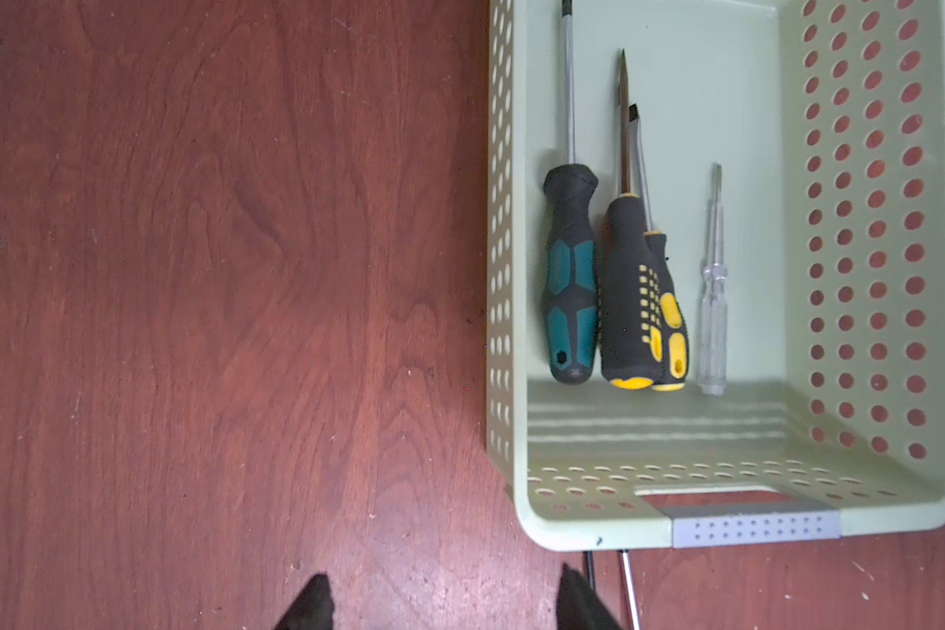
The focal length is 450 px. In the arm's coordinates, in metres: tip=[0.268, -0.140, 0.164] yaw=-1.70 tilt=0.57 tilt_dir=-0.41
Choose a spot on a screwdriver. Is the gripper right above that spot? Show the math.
Screwdriver: pixel (572, 182)
Going straight down, the gripper lands at: (403, 444)
Error right in the image ≈ 0.088 m
Error up in the image ≈ 0.132 m
Image right, in the arm's axes = (cos(yaw), sin(yaw)) = (cos(-1.70), sin(-1.70)) = (-0.129, -0.992)
Image up, in the arm's axes = (-sin(yaw), cos(yaw)) = (0.992, -0.129)
Move = error right · image right + error up · image up = 0.088 · (-0.129, -0.992) + 0.132 · (0.992, -0.129) = (0.120, -0.104) m
New position = tip + move = (0.268, -0.140) + (0.120, -0.104) = (0.388, -0.244) m
Length of the move = √(0.120² + (-0.104)²) = 0.159 m
Lined up (within 0.02 m)? 0.159 ≥ 0.02, so no
